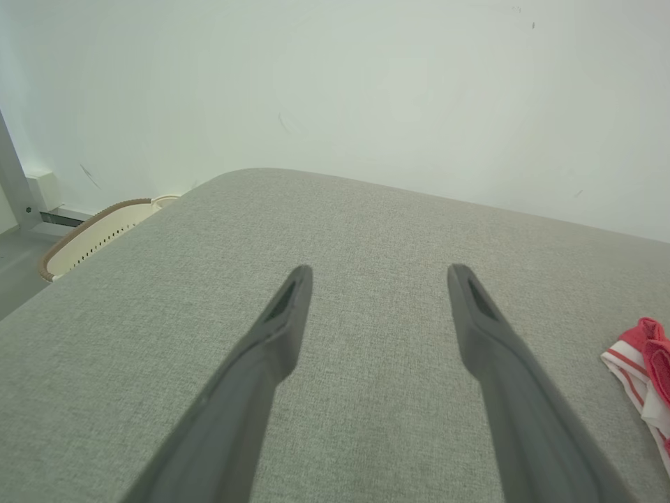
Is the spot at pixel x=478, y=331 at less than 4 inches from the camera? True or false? True.
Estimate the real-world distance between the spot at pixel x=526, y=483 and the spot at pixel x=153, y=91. Looks like 31.4 inches.
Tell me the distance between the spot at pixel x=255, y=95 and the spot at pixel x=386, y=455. They're about 24.8 inches apart.
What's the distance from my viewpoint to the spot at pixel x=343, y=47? Its depth is about 22.5 inches.
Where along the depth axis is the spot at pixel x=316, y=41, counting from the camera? I'd say 22.7 inches.
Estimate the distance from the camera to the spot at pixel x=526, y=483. 2.2 inches.
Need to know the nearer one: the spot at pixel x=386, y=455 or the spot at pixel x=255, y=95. The spot at pixel x=386, y=455.
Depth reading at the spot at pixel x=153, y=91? Its depth is about 26.6 inches.
